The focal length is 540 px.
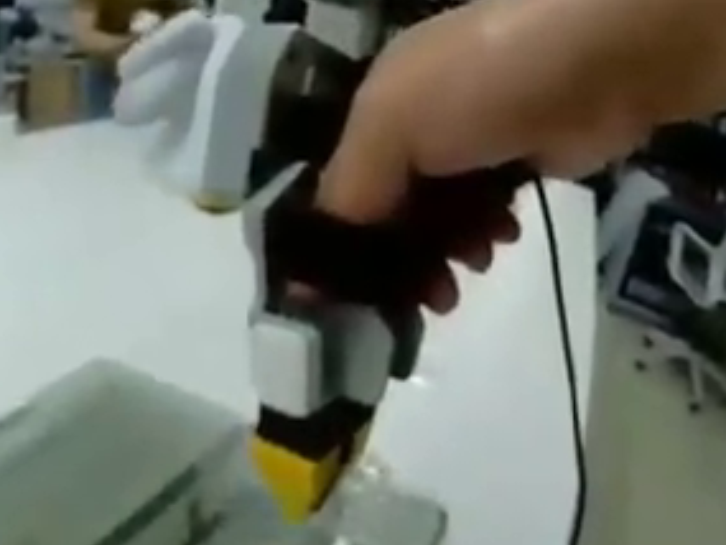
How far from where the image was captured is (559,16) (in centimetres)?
11.6

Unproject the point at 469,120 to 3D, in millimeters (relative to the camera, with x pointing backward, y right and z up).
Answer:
(-135, 28, 40)

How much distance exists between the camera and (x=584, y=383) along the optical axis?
19.11 inches

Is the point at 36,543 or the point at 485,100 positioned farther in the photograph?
the point at 36,543

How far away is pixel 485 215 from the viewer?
196 mm

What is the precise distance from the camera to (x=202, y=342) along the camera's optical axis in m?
0.414

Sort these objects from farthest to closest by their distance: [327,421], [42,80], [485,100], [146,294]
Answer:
1. [42,80]
2. [146,294]
3. [327,421]
4. [485,100]

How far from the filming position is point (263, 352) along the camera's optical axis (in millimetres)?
166

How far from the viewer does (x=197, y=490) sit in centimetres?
23.9

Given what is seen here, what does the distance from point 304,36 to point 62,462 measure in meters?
0.244

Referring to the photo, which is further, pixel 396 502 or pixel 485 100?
pixel 396 502

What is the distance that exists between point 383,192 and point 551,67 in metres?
0.060

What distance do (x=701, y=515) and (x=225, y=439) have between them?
1.862 meters

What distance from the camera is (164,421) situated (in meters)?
0.289

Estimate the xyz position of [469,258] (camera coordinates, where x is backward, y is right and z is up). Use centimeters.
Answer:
(-20.4, 4.1, 0.6)

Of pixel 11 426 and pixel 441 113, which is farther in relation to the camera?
pixel 11 426

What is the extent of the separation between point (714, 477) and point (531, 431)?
6.142 feet

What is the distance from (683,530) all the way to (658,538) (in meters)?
0.147

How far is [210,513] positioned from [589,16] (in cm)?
26.9

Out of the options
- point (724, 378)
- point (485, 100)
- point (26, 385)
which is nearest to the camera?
point (485, 100)

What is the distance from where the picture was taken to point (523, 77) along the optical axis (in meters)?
0.124

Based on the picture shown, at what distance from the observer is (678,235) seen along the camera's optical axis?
214.9 cm

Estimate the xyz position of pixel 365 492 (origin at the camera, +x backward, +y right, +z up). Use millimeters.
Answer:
(-258, 3, -110)
